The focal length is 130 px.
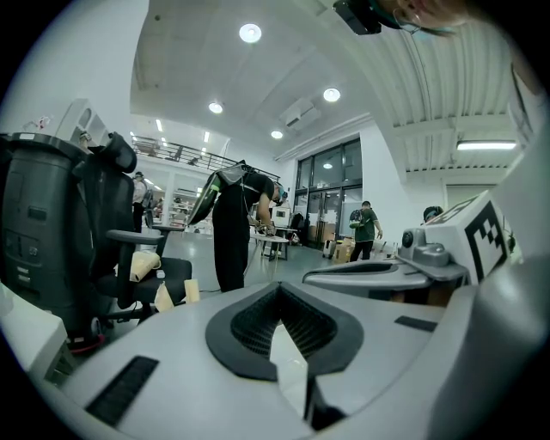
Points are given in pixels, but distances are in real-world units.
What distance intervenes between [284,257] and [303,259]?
54.4 cm

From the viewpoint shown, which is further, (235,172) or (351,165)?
(351,165)

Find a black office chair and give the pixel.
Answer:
[51,232]

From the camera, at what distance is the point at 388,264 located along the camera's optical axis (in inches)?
4.29

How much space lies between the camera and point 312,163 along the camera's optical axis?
6153mm

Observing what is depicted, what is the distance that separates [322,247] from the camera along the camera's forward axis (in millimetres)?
4937

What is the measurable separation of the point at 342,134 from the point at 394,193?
326.2 centimetres

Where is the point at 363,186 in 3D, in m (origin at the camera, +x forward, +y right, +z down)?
(3.739, 2.856, -1.046)

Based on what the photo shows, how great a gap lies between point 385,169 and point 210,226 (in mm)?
7339

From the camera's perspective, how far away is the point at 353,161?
14.870ft

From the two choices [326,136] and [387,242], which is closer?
[387,242]

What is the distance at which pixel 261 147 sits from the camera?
6912 millimetres

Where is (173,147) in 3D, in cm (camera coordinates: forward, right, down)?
(454.6, -478.0, -323.6)

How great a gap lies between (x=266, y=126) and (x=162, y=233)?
6.697 meters

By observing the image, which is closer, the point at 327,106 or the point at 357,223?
the point at 357,223

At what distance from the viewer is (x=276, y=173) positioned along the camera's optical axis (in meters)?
7.480

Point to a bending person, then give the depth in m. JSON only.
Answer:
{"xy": [231, 224], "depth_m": 1.027}

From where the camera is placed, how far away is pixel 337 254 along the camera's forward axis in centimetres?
346.3

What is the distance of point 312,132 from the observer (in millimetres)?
5420
